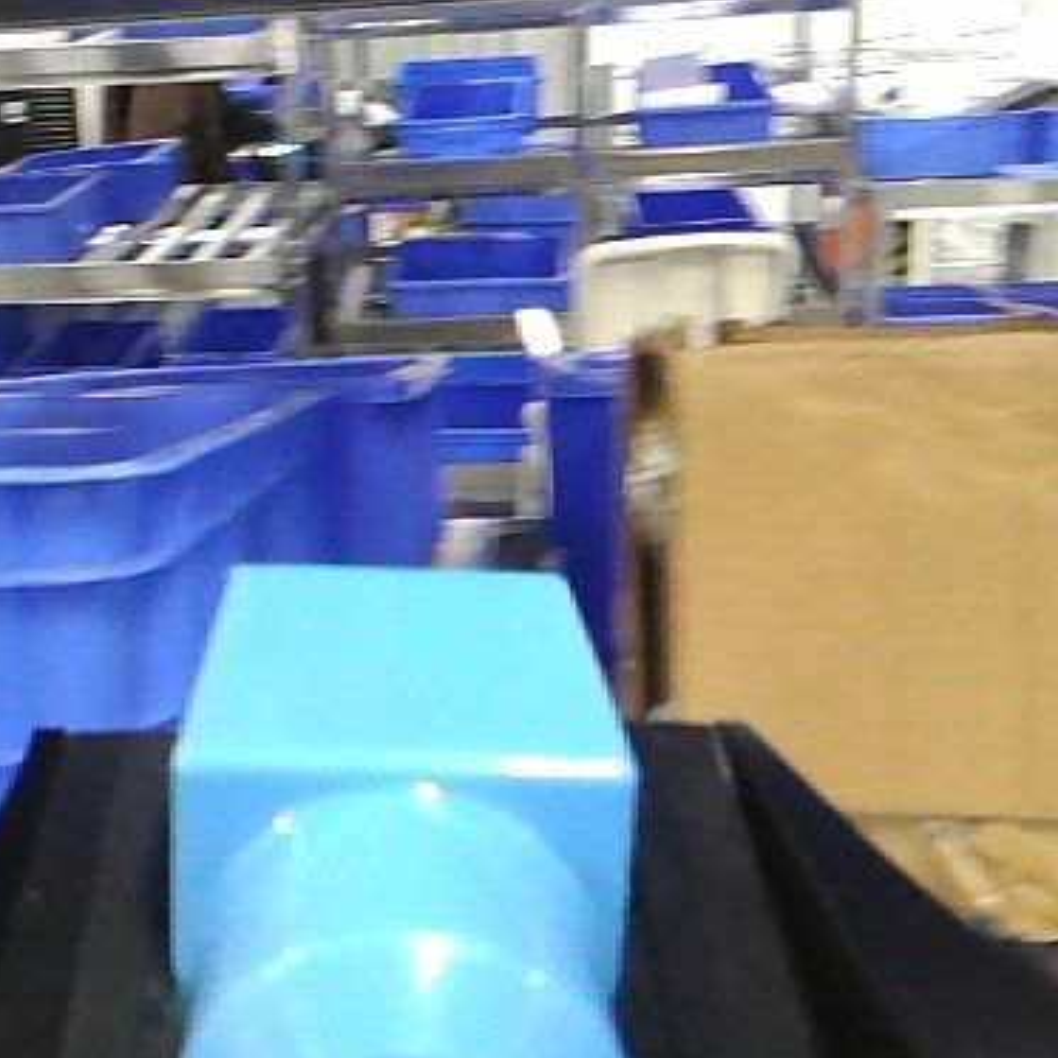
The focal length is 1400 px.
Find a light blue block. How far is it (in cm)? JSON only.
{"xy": [407, 778], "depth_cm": 9.0}
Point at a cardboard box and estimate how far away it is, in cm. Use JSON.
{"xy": [982, 565], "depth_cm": 43.5}
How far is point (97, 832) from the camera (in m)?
0.095
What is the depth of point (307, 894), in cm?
8.4
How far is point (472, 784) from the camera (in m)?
0.090
